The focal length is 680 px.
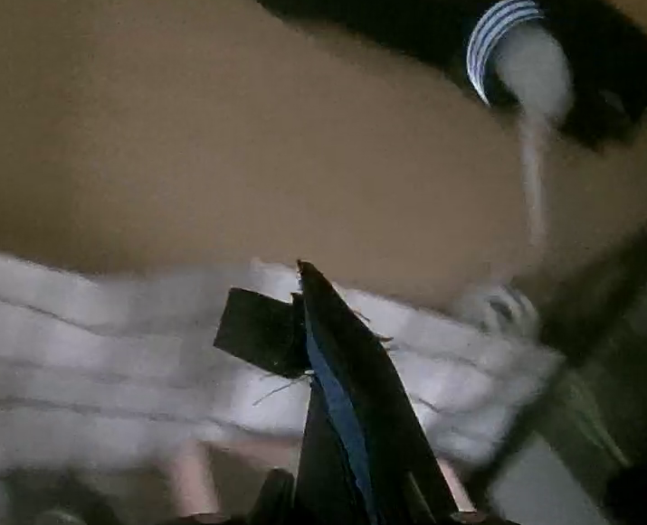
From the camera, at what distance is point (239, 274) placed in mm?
369

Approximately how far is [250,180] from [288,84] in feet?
0.18

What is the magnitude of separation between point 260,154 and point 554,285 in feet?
0.85

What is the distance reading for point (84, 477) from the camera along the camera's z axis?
0.33 meters

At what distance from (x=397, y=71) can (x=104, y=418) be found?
251mm

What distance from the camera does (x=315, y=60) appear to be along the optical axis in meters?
0.33

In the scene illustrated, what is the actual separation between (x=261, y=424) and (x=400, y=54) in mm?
234

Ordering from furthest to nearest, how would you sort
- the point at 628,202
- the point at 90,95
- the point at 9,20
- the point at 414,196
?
the point at 628,202
the point at 414,196
the point at 90,95
the point at 9,20

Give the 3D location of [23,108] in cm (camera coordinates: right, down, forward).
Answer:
(-13.4, -7.1, 27.8)

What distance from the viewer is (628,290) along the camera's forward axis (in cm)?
40.0

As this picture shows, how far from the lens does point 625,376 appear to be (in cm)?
39.6

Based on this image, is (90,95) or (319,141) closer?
(90,95)

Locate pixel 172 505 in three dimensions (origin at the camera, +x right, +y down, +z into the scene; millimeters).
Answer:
(-91, 144, 380)

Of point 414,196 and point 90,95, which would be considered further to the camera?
point 414,196

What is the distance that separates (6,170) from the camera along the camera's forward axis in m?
0.29

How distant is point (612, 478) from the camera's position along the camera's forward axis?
1.271ft

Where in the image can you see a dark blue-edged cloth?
[351, 452]

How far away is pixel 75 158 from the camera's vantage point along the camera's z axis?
0.30 meters
